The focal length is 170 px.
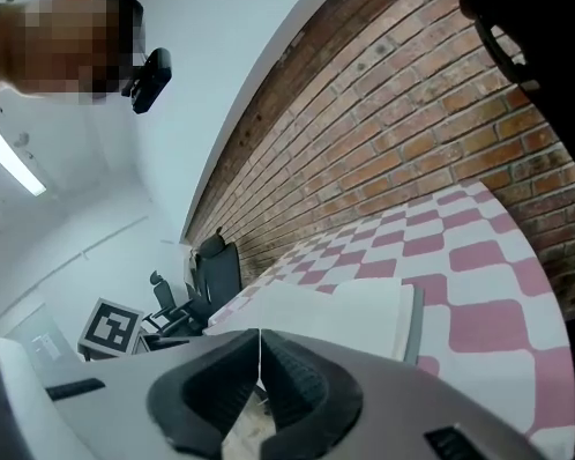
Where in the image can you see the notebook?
(350, 304)

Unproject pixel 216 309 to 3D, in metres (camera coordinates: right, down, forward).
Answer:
(-0.535, 0.610, 1.184)

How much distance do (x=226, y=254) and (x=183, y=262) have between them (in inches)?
77.12

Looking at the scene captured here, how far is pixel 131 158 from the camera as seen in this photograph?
2.193 m

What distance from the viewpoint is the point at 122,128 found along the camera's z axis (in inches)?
63.22

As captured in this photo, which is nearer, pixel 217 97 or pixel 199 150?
pixel 217 97

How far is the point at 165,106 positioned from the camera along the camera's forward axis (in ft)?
2.975

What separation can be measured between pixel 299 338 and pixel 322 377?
0.125 ft

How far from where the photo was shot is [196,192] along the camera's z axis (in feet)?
4.044

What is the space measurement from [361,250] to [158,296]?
2678 mm

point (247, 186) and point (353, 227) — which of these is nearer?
point (353, 227)

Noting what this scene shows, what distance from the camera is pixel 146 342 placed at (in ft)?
0.440

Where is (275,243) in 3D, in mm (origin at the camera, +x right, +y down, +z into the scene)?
(-76, 85, 1109)

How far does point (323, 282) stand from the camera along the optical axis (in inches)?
16.05

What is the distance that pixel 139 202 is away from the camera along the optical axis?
2.310 meters

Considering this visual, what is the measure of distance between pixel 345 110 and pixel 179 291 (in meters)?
3.000

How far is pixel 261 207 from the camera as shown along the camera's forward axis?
3.377 feet

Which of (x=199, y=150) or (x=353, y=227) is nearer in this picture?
(x=353, y=227)
